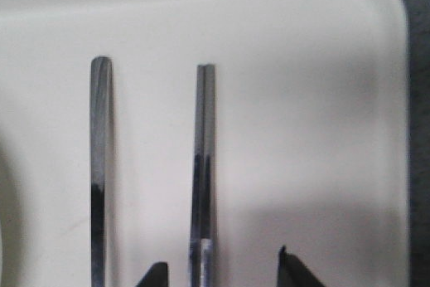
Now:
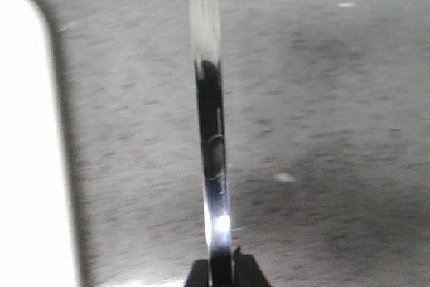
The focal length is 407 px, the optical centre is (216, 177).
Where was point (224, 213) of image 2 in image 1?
moved
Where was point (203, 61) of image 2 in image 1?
moved
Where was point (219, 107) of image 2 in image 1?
moved
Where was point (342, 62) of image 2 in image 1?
out of view
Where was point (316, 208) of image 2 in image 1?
out of view
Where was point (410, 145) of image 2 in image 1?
out of view
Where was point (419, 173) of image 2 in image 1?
out of view
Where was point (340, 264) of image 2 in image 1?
out of view
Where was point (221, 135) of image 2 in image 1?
moved
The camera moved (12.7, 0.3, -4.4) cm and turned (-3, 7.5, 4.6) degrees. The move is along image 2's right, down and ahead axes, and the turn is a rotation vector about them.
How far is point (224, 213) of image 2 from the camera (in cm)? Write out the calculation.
In image 1: it moved, so can't triangulate
Estimated depth ≈ 10.2 cm
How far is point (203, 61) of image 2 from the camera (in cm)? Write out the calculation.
In image 1: it moved, so can't triangulate
Estimated depth ≈ 9.2 cm
